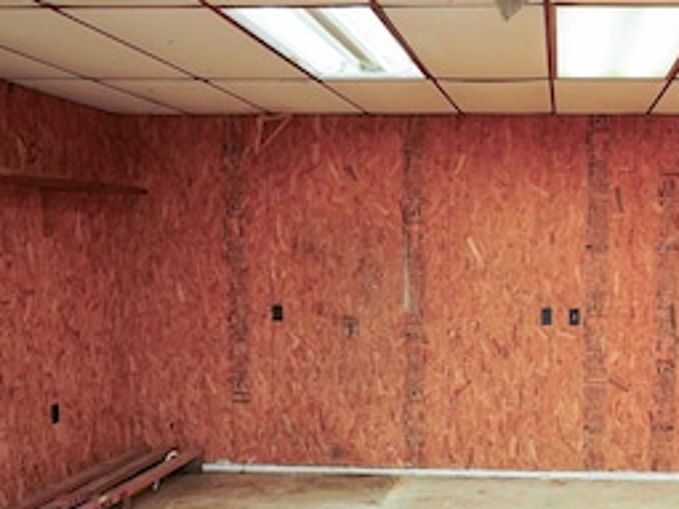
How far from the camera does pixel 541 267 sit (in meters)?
4.69

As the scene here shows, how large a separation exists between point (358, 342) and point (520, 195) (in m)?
1.56

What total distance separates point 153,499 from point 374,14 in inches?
135

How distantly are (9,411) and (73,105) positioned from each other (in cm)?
196

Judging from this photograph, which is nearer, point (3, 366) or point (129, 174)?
point (3, 366)

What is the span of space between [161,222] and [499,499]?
10.1 ft

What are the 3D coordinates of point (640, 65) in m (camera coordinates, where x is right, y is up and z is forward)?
(1.48, 0.93, 3.27)

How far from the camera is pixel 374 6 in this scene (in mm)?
2798

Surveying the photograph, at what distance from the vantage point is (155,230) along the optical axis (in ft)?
18.2

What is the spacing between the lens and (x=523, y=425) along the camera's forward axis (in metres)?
4.70

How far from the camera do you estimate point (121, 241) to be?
5558mm

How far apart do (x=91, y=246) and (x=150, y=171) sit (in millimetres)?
672

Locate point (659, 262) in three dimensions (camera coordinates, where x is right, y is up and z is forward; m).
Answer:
(2.20, -0.03, 4.44)

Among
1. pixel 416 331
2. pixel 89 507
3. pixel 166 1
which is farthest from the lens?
pixel 416 331

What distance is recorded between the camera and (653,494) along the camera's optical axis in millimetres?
4103

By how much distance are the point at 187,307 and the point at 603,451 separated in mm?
3161

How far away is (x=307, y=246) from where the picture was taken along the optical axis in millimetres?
5218

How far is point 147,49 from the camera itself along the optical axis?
372cm

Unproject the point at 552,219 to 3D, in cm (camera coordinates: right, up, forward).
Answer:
(149, 25, 468)

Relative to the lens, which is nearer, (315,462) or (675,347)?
(675,347)

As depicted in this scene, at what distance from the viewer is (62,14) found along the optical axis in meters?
3.28

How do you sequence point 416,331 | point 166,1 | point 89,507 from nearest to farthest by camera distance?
point 166,1
point 89,507
point 416,331
